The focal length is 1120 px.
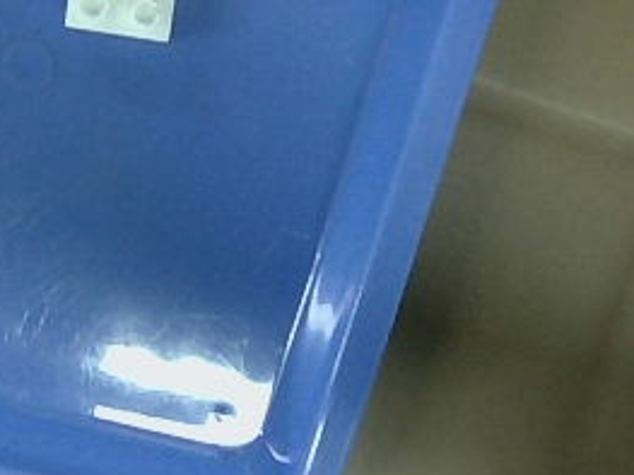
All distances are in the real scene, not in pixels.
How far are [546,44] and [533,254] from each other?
7.2cm

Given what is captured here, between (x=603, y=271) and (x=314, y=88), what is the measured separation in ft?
0.395

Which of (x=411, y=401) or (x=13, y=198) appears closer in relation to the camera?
(x=13, y=198)

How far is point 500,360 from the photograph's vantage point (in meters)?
0.398

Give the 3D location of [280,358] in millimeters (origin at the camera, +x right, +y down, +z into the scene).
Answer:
(-13, 41, 388)

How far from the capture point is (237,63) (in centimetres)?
36.3

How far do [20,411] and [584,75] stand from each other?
22.2 cm

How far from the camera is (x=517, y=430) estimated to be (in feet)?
1.327

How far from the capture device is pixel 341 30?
364 millimetres

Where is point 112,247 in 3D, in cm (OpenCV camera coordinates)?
(-6.9, 0.3, 37.3)

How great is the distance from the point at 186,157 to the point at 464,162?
0.094 metres

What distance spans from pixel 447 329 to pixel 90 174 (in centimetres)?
13.3

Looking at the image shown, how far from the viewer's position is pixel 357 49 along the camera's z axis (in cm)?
36.6

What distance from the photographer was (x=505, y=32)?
0.372 metres

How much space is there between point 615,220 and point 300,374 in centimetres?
12.1

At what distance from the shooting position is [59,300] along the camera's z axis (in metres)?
0.375

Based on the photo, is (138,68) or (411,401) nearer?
(138,68)

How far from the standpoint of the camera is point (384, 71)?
366 mm

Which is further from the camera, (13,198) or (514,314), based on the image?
(514,314)

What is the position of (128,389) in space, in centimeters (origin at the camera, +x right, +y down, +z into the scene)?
(-6.4, 5.2, 38.5)

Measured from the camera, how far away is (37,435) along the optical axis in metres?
0.374
